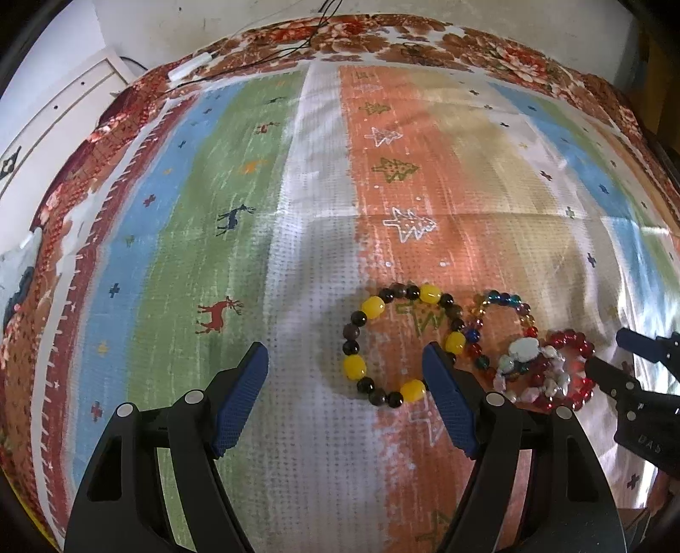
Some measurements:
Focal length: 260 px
1. Tell me how far it is between the spot at 362,451 and the spot at 262,225. (Unit: cm) Answer in JSON.
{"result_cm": 17.4}
2. Depth order question: does the spot at 421,374 come after the spot at 262,225 going away from the camera? Answer in JSON.
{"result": false}
3. Quick one: depth of the spot at 362,451? (Unit: cm) Answer in JSON.
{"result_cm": 12.2}
